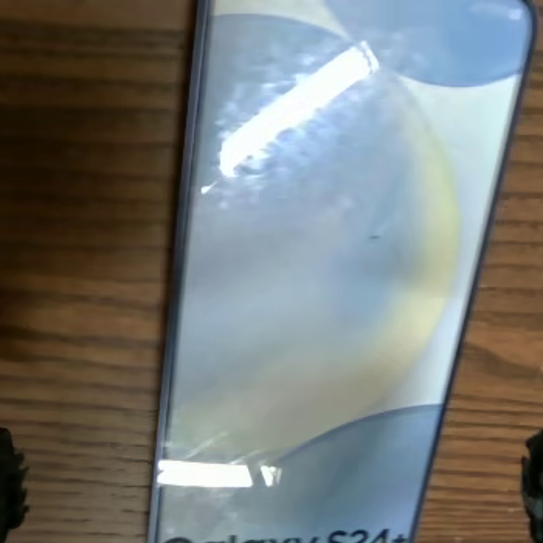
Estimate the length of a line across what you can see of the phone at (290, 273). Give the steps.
Real size ~ 7.5 cm
Endpoints: (174, 263), (472, 291)
Size in pixels = sqrt((472 - 174)**2 + (291 - 263)**2) = 299 px
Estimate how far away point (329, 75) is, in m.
0.106
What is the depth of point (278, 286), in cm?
11.6
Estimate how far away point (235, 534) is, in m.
0.132
